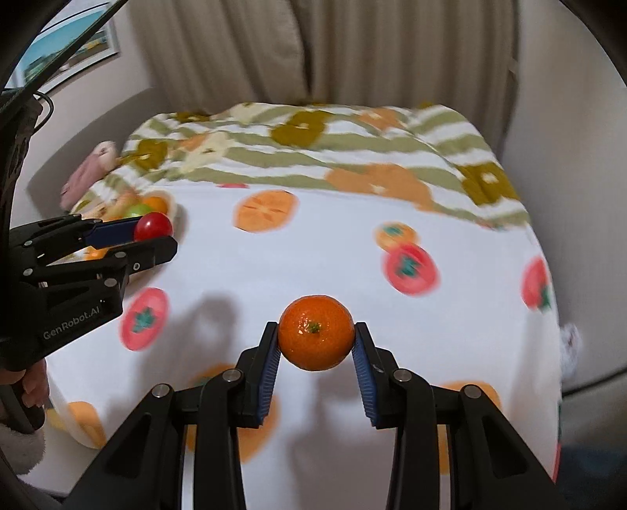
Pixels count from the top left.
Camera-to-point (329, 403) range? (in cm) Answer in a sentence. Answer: From where the picture was taken, point (329, 403) is about 16.8cm away.
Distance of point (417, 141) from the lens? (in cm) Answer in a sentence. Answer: Point (417, 141) lies at roughly 63.6cm from the camera.
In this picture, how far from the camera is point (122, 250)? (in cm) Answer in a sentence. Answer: The range from the camera to point (122, 250) is 11.1cm.
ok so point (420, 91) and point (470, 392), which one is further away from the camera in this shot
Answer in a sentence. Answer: Of point (420, 91) and point (470, 392), the one farther from the camera is point (420, 91).
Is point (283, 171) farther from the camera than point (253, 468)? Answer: Yes.
